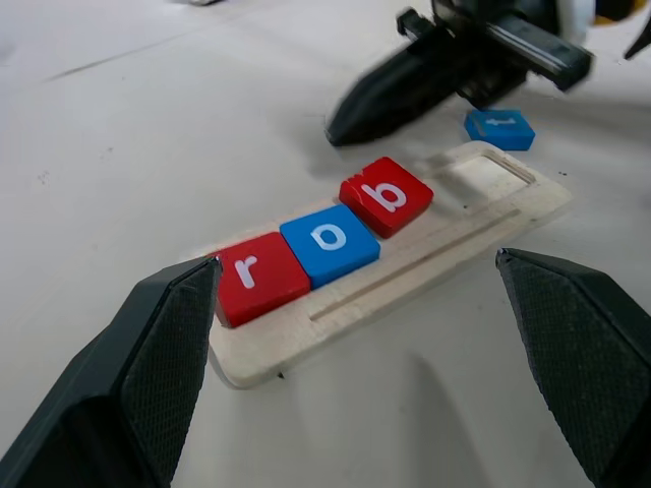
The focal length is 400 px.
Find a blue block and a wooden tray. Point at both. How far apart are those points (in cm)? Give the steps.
Blue block: at (499, 127), depth ≈ 21.6 cm
Wooden tray: at (477, 218), depth ≈ 17.4 cm
Offset in the image plane ≈ 5.9 cm
Depth offset = 21.6 − 17.4 = 4.2 cm
Distance = √(offset in the image plane² + depth offset²) = √(5.9² + 4.2²) = 7.2 cm
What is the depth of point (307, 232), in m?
0.156
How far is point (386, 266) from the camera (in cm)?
15.2
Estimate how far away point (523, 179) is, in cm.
19.4
